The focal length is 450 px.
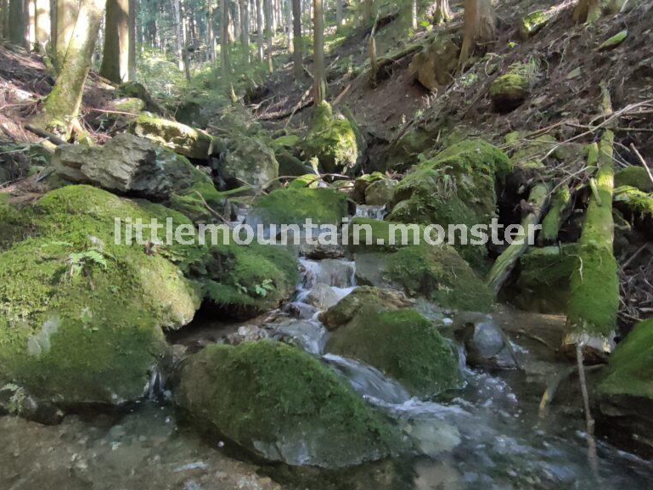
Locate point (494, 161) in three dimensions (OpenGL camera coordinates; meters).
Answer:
(2.85, 1.41, -7.59)

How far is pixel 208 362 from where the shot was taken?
3.63 metres

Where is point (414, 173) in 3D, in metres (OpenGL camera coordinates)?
(1.57, 1.27, -7.98)

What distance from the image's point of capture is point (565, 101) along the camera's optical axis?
942 centimetres

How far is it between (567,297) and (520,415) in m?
2.55

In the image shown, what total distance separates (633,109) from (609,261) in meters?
4.28

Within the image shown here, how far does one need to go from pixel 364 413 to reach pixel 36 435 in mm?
2276

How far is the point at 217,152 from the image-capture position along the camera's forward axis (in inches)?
434

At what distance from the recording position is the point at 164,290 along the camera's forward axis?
438 cm

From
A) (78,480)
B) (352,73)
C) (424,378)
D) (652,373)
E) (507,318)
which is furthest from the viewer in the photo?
(352,73)

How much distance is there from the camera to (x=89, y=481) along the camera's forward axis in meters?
2.71

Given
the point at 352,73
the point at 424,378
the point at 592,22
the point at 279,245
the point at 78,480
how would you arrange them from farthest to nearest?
the point at 352,73, the point at 592,22, the point at 279,245, the point at 424,378, the point at 78,480

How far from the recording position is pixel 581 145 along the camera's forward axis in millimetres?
7565

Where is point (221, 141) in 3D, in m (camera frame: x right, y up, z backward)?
(-2.66, 2.62, -11.36)

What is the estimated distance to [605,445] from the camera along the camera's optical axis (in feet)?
10.5

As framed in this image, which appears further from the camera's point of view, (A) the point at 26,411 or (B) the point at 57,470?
(A) the point at 26,411

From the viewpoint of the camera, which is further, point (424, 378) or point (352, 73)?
point (352, 73)

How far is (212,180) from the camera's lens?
9.95 meters

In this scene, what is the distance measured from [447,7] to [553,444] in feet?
66.1

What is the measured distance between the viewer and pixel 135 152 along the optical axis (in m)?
5.63

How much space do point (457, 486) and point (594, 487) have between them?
847 millimetres

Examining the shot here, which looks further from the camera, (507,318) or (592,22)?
(592,22)

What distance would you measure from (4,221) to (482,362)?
491 centimetres
